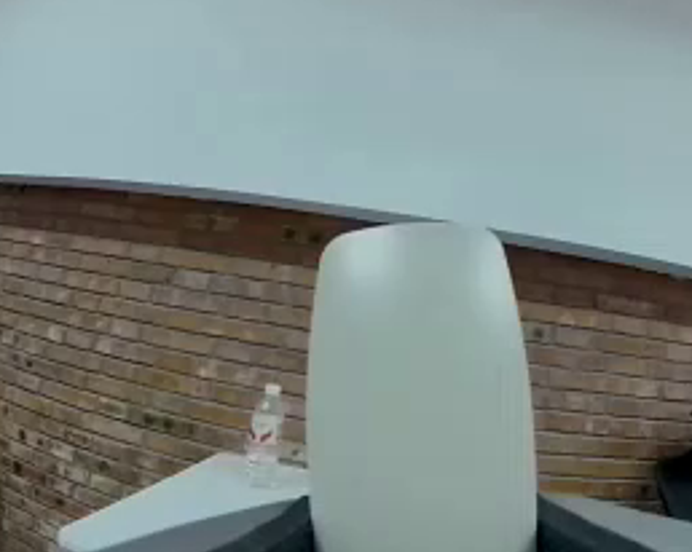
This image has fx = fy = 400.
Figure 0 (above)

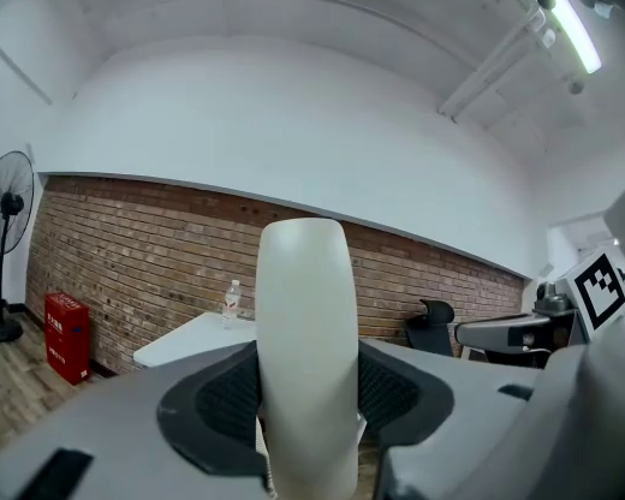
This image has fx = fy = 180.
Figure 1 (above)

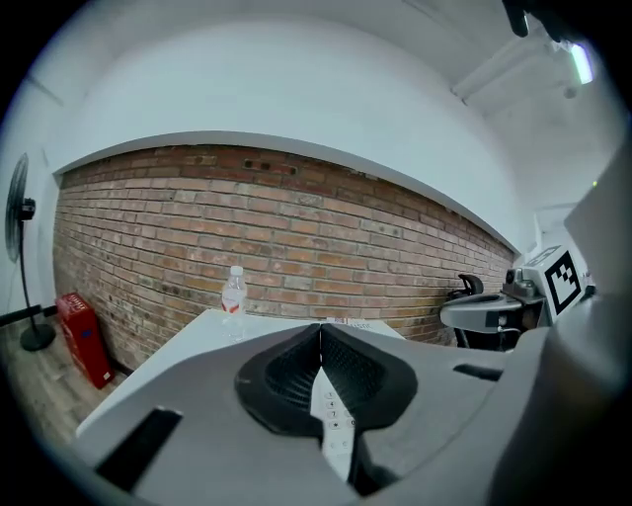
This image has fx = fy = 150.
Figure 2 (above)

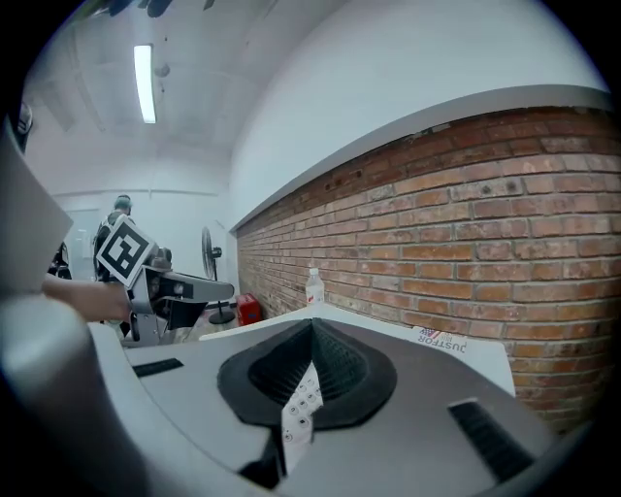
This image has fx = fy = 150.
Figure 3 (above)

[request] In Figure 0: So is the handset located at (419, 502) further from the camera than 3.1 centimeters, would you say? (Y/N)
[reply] Y
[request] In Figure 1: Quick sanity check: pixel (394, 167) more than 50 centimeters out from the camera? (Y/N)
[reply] Y
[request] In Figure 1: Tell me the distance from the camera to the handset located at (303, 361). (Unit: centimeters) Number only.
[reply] 6.8
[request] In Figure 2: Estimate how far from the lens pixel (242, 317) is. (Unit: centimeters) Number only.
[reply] 37.6
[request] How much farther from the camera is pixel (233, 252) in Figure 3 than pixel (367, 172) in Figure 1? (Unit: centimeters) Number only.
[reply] 150.1
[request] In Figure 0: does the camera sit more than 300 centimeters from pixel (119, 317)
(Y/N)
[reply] N
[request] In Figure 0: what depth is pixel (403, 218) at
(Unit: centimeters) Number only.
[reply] 99.8
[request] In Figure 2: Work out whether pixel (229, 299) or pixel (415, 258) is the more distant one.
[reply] pixel (415, 258)
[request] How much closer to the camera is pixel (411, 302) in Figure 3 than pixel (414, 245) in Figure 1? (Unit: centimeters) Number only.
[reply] 78.1
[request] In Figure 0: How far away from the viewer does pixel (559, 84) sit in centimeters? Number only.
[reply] 101.6
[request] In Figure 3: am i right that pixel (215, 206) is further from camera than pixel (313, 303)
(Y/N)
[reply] Y
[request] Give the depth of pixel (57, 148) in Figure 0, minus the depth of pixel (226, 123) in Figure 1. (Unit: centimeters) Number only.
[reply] 26.7
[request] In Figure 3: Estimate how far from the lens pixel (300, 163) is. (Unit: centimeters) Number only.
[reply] 69.6
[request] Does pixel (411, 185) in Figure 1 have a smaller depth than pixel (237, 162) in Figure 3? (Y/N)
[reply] Y
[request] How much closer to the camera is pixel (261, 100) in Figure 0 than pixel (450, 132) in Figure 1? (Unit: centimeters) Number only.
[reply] 21.1
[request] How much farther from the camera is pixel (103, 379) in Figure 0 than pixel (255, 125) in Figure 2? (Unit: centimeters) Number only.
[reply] 73.9
